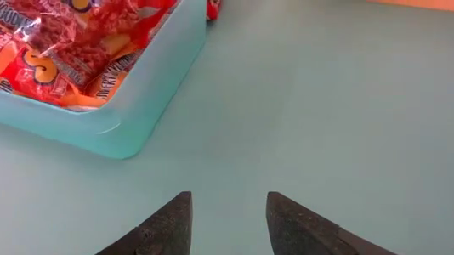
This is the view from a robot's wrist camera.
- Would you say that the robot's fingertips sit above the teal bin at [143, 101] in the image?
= no
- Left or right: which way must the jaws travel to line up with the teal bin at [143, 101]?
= left
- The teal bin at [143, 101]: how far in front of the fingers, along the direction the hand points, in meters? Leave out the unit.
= 0.104
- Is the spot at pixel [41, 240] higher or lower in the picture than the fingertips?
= lower
